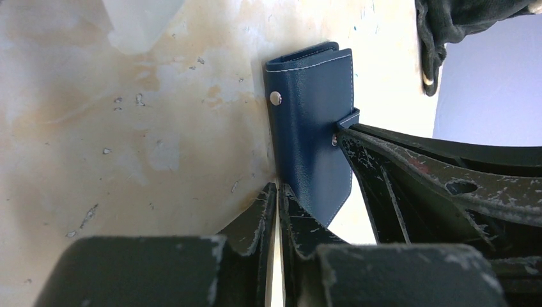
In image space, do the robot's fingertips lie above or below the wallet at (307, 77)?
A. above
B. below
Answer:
B. below
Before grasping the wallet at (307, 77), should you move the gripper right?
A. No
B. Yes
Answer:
B. Yes
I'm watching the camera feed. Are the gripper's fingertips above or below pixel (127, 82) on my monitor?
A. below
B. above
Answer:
A. below
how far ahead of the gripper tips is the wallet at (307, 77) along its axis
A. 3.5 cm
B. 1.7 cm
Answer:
A. 3.5 cm
